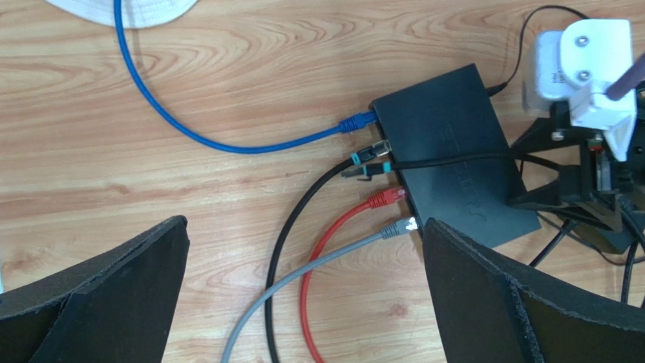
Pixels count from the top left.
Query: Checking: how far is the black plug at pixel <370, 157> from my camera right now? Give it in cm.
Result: 37.2 cm
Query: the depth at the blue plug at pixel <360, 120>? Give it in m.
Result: 0.373 m
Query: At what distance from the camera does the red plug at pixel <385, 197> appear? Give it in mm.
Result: 373 mm
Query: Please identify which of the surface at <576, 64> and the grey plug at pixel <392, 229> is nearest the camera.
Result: the surface at <576, 64>
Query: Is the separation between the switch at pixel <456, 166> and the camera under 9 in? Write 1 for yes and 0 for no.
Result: 0
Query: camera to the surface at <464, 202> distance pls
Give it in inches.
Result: 14.5 in
